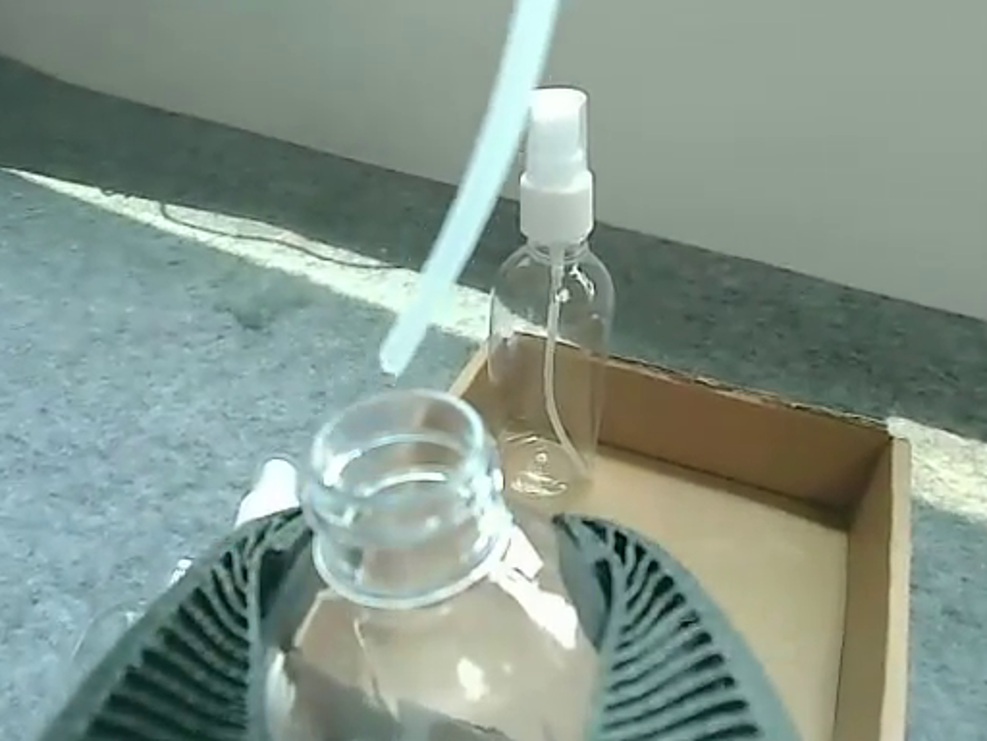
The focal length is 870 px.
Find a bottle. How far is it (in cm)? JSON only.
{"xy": [554, 296], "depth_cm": 27.4}
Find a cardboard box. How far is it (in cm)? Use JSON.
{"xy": [779, 498], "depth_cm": 32.3}
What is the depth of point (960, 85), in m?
0.38
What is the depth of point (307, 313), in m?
0.42
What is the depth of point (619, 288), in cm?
44.3
